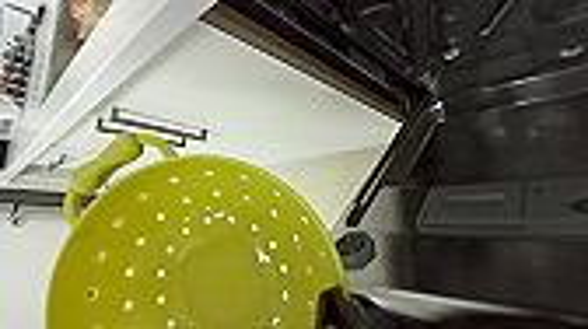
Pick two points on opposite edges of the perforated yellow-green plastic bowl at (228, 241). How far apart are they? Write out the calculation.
Physical size ~ 12.7 cm
Endpoints: (68, 241), (327, 241)
Size in the image = 327 - 68 = 259 px
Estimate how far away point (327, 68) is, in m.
0.532
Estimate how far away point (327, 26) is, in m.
0.490
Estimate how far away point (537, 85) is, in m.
0.531
